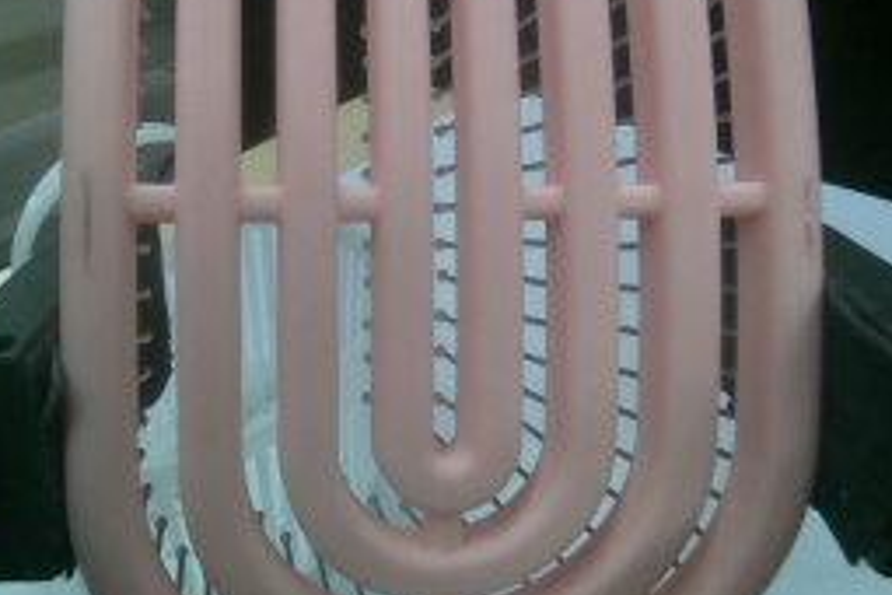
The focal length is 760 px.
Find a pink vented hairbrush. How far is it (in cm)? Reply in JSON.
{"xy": [480, 425], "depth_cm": 6.4}
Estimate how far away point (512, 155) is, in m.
0.07
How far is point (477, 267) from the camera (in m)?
0.06
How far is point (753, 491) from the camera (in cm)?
6.7
